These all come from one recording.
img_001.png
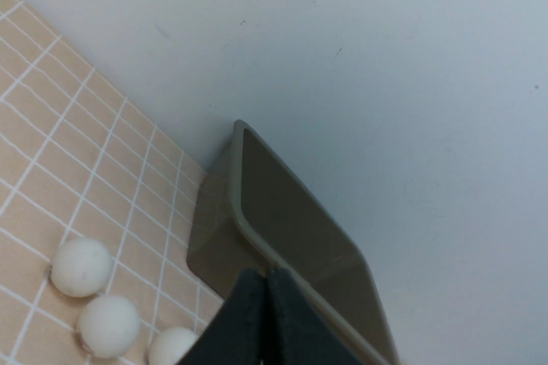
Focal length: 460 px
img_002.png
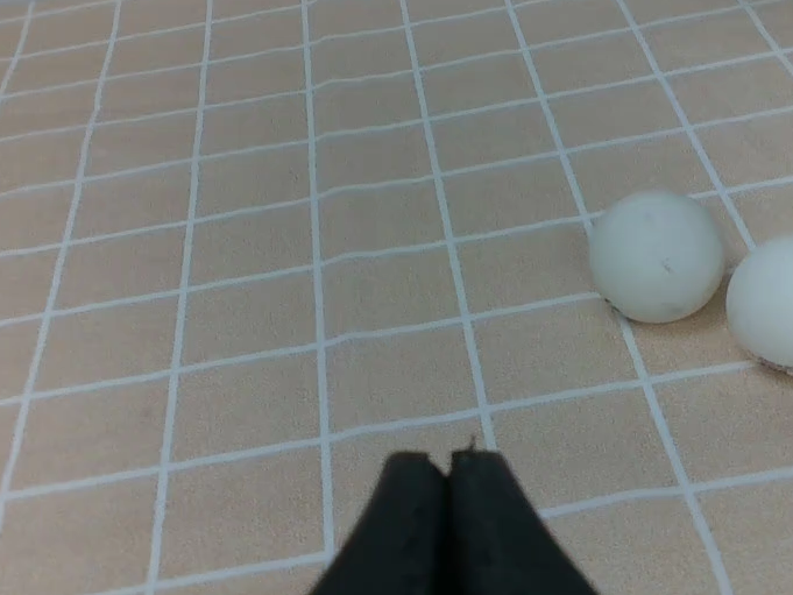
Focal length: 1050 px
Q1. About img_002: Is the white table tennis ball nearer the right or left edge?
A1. right

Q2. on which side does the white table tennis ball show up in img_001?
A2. left

